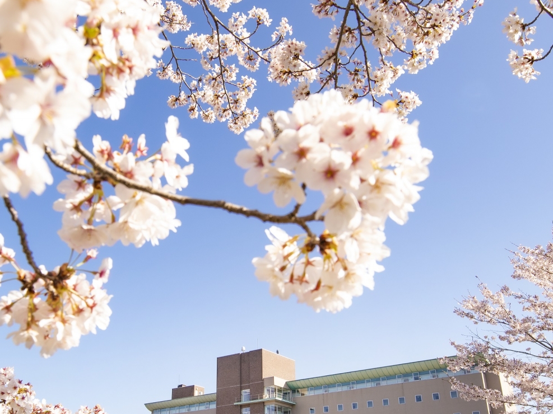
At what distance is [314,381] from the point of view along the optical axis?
46.5m

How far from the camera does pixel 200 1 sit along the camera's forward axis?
4.46 meters

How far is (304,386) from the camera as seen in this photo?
47062mm

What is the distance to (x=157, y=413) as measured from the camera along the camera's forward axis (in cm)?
5081

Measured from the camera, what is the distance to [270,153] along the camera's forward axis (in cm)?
140

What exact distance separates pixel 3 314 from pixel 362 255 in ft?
3.93

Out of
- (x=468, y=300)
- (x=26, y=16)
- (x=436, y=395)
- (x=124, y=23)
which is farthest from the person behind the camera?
(x=436, y=395)

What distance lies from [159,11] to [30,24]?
4.49 ft

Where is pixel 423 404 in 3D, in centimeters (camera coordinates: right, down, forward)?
(1223, 1691, 4129)

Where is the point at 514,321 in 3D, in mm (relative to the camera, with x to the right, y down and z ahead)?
(3864, 1933, 8350)

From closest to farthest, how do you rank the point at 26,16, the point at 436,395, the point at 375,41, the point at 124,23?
1. the point at 26,16
2. the point at 124,23
3. the point at 375,41
4. the point at 436,395

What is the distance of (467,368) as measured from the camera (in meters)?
8.95

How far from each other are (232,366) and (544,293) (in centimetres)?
4270

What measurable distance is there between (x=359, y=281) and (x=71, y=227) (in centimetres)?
91

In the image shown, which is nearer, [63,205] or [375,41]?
[63,205]

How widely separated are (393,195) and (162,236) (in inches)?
29.2

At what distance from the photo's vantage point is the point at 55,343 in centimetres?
152

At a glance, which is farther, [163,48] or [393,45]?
[393,45]

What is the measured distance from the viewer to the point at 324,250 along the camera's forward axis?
1479 millimetres

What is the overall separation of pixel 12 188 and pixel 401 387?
46.2 meters

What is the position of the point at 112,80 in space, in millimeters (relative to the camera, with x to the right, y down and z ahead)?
(-465, -348, 1359)

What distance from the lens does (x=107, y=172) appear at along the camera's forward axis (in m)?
1.29
